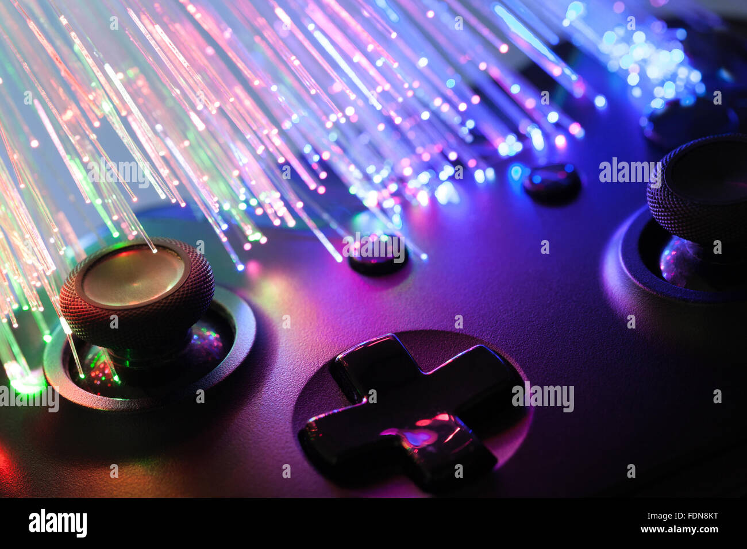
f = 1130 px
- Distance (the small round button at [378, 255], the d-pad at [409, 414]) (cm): 2.5
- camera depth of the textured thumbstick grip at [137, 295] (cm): 11.8
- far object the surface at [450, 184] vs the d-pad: surface at [450, 184]
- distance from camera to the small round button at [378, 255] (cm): 13.2
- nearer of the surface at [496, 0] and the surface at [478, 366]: surface at [478, 366]
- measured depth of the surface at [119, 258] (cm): 12.2
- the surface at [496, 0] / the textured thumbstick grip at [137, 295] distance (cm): 7.8
